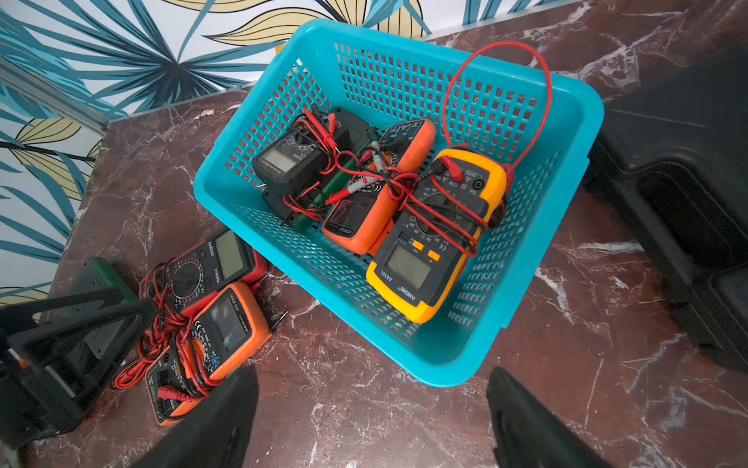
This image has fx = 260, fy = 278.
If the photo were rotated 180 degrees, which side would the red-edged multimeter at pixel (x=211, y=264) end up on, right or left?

right

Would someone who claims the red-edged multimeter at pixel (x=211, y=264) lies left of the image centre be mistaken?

no

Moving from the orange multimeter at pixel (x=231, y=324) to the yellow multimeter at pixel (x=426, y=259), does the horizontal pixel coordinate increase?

yes

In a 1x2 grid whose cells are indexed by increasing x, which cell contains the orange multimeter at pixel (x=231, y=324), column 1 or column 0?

column 0

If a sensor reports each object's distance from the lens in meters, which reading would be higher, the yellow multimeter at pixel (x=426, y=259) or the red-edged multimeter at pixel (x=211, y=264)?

the red-edged multimeter

